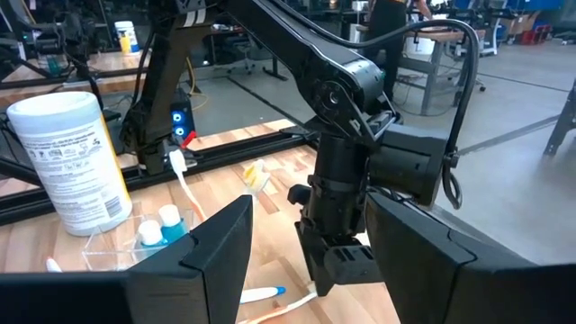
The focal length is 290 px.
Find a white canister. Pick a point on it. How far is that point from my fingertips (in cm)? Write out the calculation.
Where the fingertips would meet: at (314, 208), depth ~ 10.9 cm
White canister: at (58, 124), depth ~ 39.2 cm
Forward = object depth - fingertip depth = 39.2 - 10.9 = 28.3 cm
Right of the fingertips ~ -31.9 cm
Down from the fingertips ~ -6.4 cm
Distance = sqrt(forward**2 + right**2 + down**2) = sqrt(28.3**2 + (-31.9)**2 + (-6.4)**2) = 43.1 cm
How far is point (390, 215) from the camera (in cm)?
9.2
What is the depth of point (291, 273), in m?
0.406
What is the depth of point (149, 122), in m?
0.520
